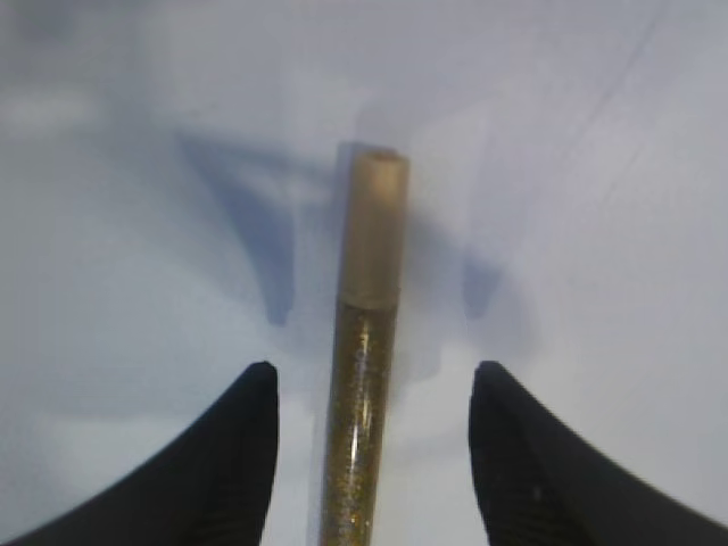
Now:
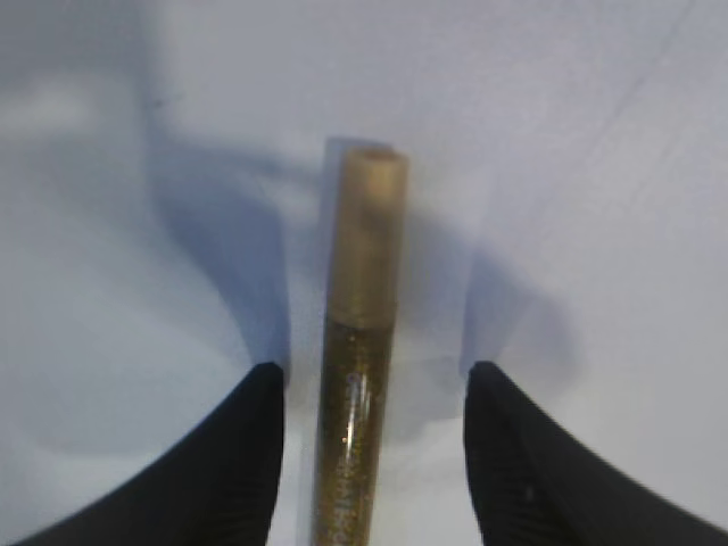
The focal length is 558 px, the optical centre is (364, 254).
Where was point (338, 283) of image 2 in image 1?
[346, 269]
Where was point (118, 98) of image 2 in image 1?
[156, 107]
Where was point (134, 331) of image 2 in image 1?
[165, 314]
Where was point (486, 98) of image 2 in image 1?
[476, 106]
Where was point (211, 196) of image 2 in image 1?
[234, 192]
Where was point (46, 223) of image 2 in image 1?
[89, 217]
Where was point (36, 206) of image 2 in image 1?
[82, 202]
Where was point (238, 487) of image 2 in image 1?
on the gripper
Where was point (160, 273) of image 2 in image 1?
[189, 262]
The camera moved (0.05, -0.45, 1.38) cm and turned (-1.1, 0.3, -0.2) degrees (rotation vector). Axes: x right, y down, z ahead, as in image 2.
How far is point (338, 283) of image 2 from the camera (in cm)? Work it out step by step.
Same point in image 1: (346, 269)
Lens distortion: small
Corrected for the turn = (346, 269) rotated by (1.1, -0.3, 0.2) degrees = (343, 258)
Disparity in y = 258 − 283 = -25 px
Pixels from centre = 258 − 254 = 4 px
Depth = (focal length × move down − pixels from centre × move ahead) / disparity = (558 × (-0.45) − 4 × 1.38) / (-25) = (-251.1 − 5.52) / (-25) = -256.62 / (-25) = 10.3 cm
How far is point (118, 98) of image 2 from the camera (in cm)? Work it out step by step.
Same point in image 1: (156, 107)
Lens distortion: small
Corrected for the turn = (156, 107) rotated by (1.1, -0.3, 0.2) degrees = (152, 94)
Disparity in x = 152 − 118 = 34 px
Pixels from centre = 152 − 364 = -212 px
Depth = (focal length × move right − pixels from centre × move ahead) / disparity = (558 × 0.05 − (-212) × 1.38) / 34 = (27.9 − (-292.56)) / 34 = 320.46 / 34 = 9.4 cm
